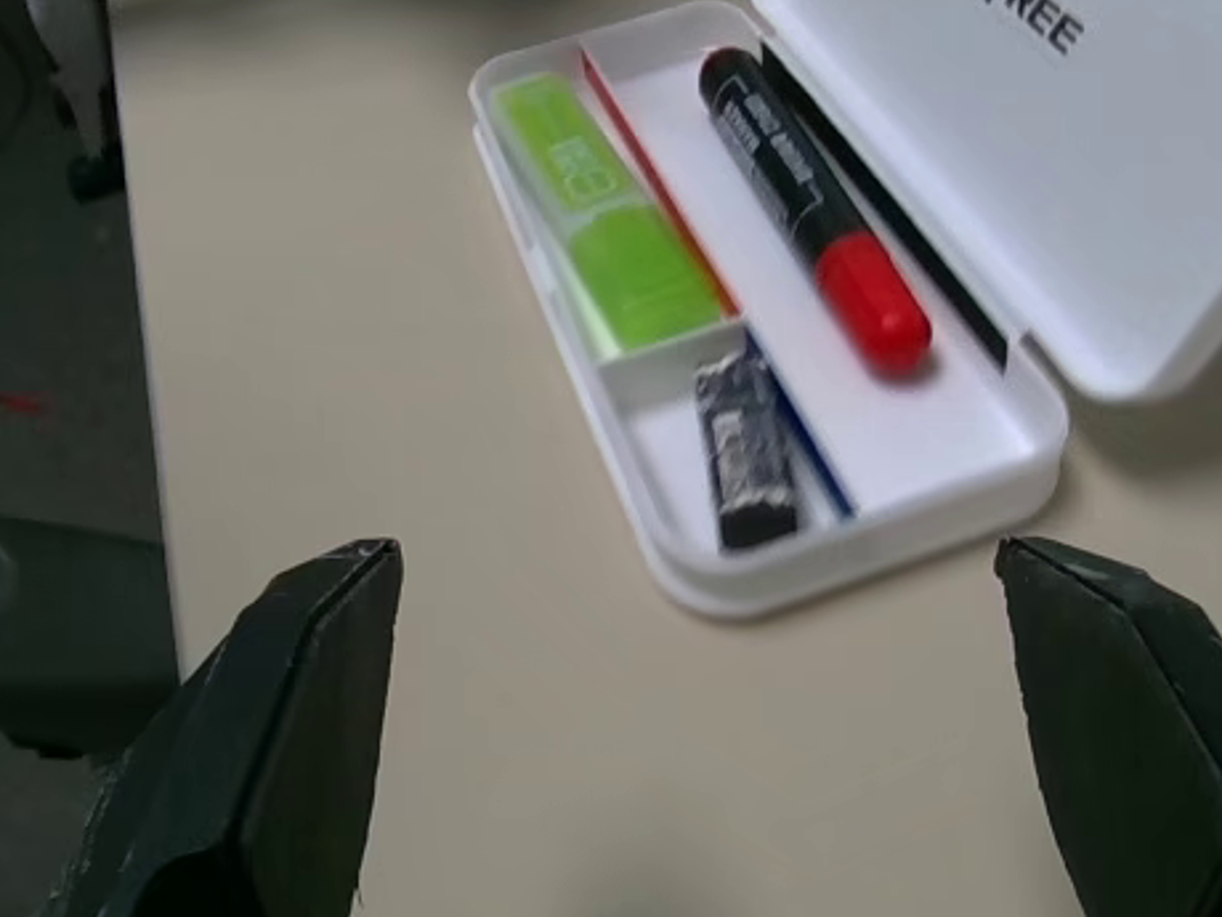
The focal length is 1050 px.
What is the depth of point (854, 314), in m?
0.232
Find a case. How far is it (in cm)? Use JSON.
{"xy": [1117, 91], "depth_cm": 20.1}
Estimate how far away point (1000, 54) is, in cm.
22.9
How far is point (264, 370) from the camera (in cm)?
26.1
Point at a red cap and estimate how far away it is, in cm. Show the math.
Pixel: (867, 293)
Opposite edges: (843, 326), (906, 286)
Size in pixels = √((906 − 843)² + (326 − 286)²) = 75 px
Actual size ≈ 1.6 cm
Distance = focal length × actual size / size in pixels = 1050 × 1.6 / 75 = 22.4 cm
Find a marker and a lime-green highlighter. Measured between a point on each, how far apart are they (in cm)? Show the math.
Marker: pixel (803, 198), depth ≈ 25.1 cm
Lime-green highlighter: pixel (649, 291), depth ≈ 24.6 cm
Offset in the image plane ≈ 4.4 cm
Depth offset = 25.1 − 24.6 = 0.5 cm
Straight-line distance = √(offset in the image plane² + depth offset²) = √(4.4² + 0.5²) = 4.4 cm
